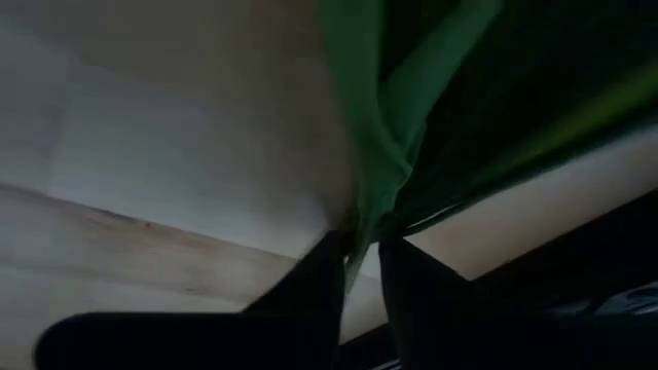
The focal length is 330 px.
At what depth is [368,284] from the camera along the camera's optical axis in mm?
139

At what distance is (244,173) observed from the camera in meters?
0.08

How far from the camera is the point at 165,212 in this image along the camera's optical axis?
88 millimetres

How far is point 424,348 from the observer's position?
68 mm

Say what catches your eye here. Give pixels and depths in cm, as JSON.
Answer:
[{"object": "green stem", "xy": [362, 222], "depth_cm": 10.3}]

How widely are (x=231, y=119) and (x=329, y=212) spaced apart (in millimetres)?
40

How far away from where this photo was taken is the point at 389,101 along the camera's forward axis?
0.08 m

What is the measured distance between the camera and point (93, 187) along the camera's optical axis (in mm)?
79

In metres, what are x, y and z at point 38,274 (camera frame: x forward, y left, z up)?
(0.106, 0.094, -0.028)

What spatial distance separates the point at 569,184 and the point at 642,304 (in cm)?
7.9

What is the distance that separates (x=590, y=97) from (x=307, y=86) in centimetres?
7.4

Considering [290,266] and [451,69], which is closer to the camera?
[451,69]

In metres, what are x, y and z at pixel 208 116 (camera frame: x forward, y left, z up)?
(0.067, 0.025, 0.014)

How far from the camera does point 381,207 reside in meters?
0.10

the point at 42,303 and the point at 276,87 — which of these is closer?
the point at 276,87

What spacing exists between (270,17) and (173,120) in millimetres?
29

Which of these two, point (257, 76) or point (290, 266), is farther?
point (290, 266)

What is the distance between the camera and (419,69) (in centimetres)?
7.3
